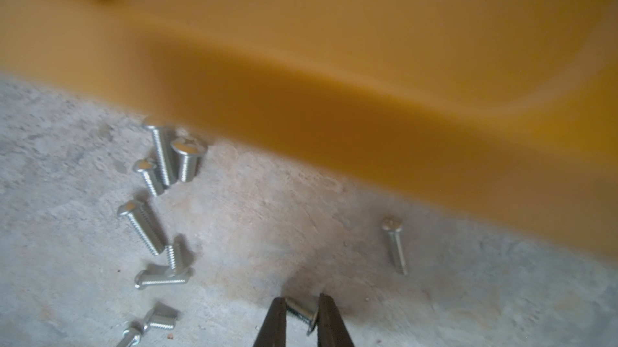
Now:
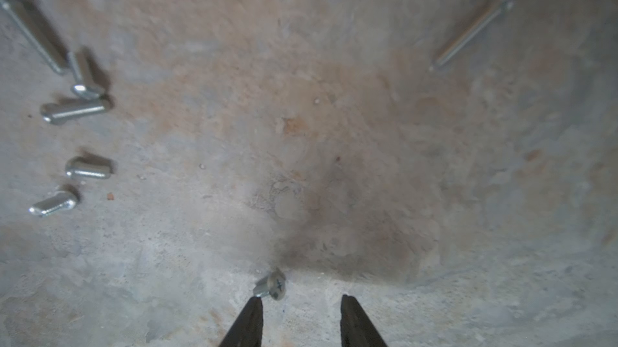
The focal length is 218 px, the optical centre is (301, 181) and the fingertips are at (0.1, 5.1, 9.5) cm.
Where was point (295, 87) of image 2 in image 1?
[350, 287]
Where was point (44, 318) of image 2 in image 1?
out of view
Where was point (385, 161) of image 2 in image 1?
out of view
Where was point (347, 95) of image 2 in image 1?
[394, 299]
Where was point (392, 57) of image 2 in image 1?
[436, 279]
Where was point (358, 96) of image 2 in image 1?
[404, 301]
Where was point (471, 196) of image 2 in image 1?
out of view
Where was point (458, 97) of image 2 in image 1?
[491, 315]
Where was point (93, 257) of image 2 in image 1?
out of view
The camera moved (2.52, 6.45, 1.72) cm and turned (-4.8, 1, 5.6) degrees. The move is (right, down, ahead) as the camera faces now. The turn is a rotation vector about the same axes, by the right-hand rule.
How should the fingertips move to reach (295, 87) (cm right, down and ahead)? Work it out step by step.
In image 1: (350, 287)
Lens distortion: small
Corrected for the turn = (350, 287) rotated by (4.8, -1, -5.6) degrees = (353, 260)
Parallax in y = 260 - 87 = 173 px
Pixels from centre = 260 - 181 = 79 px
Depth = (focal length * move down - pixels from centre * move ahead) / parallax = (218 * 6.45 - 79 * 1.72) / 173 = (1406.1 - 135.88) / 173 = 1270.22 / 173 = 7.3 cm
Right of the camera ≈ -0.2 cm
Down from the camera ≈ -3.0 cm
Offset = (right, down, depth) - fingertips = (-0.2, -3.0, 7.3) - (0.1, 5.1, 9.5) = (-0.3, -8.1, -2.2) cm
Would the fingertips close on that exact spot? no
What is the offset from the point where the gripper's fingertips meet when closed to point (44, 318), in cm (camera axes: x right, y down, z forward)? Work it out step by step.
In image 1: out of view, so can't triangulate
Depth by eye ≈ 12.8 cm
Right of the camera ≈ -15.2 cm
Down from the camera ≈ 7.5 cm
Offset = (right, down, depth) - fingertips = (-15.2, 7.5, 12.8) - (0.1, 5.1, 9.5) = (-15.3, 2.4, 3.3) cm
Would the fingertips close on that exact spot? no
